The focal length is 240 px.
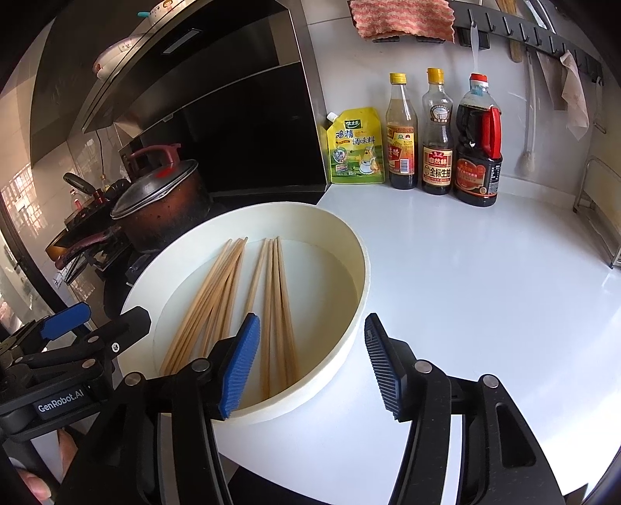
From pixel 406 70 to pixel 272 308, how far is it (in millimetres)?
507

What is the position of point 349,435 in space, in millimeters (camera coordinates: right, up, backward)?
(32, -146, -165)

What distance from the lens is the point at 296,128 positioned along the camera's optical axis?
0.440 meters

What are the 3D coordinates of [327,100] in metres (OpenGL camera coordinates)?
(0.036, 0.370, -0.444)

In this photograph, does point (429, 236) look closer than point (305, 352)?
No

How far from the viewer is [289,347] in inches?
8.44

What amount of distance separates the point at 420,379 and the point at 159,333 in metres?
0.304

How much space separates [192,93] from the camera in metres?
0.440

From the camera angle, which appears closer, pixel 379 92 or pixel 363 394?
pixel 363 394

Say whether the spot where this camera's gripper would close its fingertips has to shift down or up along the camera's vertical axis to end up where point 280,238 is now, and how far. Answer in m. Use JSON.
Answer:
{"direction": "up", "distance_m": 0.076}

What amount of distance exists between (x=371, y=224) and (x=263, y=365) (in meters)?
0.279

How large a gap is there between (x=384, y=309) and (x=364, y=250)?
0.086 m

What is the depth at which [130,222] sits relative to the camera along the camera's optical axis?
0.985ft

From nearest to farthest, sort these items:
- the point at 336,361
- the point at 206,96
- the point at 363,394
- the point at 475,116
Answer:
the point at 336,361 → the point at 363,394 → the point at 475,116 → the point at 206,96

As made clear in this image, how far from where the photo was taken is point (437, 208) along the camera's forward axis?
0.389 metres

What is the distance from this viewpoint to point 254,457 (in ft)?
0.519

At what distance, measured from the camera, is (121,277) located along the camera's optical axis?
17.36 inches

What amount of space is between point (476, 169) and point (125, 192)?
2.088 ft

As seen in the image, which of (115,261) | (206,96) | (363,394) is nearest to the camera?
(363,394)

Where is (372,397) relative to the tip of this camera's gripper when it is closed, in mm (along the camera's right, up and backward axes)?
(53, -83, -59)

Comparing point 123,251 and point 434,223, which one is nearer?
point 434,223

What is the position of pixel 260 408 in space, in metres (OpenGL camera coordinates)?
(-0.031, -0.087, -0.123)

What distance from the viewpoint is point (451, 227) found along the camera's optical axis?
34.1 centimetres

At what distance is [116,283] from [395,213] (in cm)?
62.8

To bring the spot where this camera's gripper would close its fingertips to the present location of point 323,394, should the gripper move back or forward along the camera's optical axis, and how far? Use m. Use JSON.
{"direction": "forward", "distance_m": 0.070}

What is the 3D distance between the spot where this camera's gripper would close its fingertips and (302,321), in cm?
11.1

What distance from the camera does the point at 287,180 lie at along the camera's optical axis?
540 millimetres
